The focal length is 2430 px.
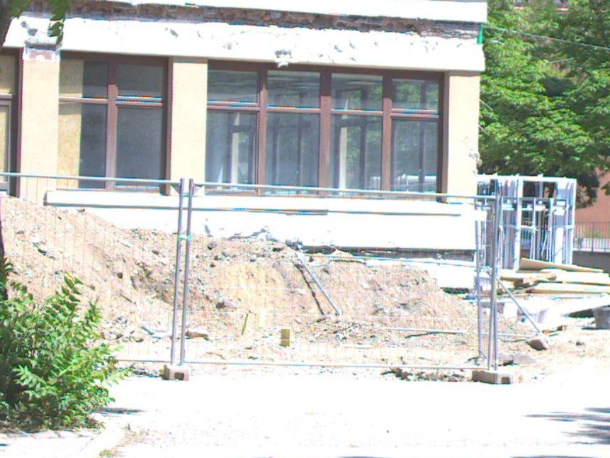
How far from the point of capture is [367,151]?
5318cm

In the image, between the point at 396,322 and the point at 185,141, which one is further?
the point at 185,141

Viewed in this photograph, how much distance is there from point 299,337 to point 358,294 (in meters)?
2.41

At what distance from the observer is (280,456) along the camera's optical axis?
16.9 metres

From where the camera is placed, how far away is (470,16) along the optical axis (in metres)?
47.4

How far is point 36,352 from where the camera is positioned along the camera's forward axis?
16305 millimetres

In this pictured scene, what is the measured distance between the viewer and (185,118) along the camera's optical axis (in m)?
45.3

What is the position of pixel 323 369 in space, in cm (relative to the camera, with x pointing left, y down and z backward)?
(-21, 158, -2765)

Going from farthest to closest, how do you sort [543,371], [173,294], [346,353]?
[173,294], [346,353], [543,371]

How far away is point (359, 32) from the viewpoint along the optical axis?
153ft

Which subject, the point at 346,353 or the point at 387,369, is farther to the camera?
the point at 346,353

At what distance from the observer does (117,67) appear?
49.8 m

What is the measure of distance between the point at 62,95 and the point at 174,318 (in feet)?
41.3

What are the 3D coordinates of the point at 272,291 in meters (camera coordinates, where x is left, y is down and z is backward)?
(0.46, 0.87, -34.36)

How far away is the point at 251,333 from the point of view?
1323 inches

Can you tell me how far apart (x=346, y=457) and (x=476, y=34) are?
31119 millimetres

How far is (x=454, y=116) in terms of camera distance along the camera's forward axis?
47650 mm

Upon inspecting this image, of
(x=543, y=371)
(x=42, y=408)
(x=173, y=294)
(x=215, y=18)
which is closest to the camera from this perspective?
(x=42, y=408)

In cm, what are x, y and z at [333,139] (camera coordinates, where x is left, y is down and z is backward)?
(-63, -195, -5320)

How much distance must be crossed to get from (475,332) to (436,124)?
43.2 feet

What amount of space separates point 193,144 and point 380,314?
446 inches

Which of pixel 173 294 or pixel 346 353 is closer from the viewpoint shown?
pixel 346 353

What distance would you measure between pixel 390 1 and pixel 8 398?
103 feet
